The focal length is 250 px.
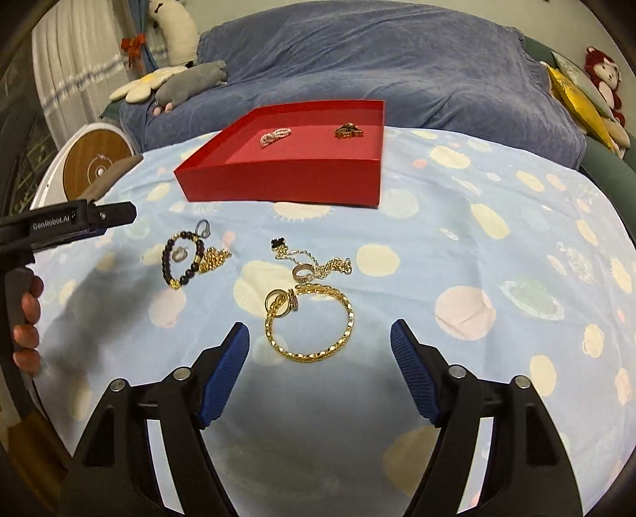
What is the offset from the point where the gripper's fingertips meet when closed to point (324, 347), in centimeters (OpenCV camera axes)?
(0.3, 2.0, 1.9)

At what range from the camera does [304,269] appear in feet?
0.628

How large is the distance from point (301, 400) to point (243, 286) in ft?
0.324

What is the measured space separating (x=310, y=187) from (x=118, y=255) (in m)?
0.251

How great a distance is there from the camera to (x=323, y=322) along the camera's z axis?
160mm

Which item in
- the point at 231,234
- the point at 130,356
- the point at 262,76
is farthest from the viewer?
the point at 262,76

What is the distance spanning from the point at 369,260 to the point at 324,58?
1.175 m

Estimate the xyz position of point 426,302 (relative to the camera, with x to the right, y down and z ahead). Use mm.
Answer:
(76, 31, 159)

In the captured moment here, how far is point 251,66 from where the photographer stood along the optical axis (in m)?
1.026

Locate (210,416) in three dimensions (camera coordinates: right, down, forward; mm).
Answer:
(-35, 52, 62)

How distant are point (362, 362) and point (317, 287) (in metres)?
0.063

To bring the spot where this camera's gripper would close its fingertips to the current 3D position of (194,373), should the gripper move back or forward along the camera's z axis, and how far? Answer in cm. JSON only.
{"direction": "back", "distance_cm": 5.8}

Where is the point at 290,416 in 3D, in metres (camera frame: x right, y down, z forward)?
(-0.016, 0.092, 0.120)

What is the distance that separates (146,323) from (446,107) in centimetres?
93.0

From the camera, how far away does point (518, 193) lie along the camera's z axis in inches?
9.06

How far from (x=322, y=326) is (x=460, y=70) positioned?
1242 millimetres

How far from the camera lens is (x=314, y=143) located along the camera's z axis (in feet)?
1.125

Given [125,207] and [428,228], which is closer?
[125,207]

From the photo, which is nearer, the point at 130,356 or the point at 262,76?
the point at 130,356

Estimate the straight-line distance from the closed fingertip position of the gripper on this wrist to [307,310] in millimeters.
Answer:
39

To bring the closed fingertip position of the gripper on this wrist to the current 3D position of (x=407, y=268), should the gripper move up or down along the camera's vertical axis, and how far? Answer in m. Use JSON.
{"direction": "up", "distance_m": 0.029}

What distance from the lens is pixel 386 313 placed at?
0.519ft

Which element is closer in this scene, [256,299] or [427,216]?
[256,299]

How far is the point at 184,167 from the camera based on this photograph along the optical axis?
26.2 cm

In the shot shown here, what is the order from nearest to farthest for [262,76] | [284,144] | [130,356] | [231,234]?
1. [130,356]
2. [231,234]
3. [284,144]
4. [262,76]

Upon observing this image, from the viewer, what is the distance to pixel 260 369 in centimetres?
14.1

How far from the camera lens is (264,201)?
0.256 m
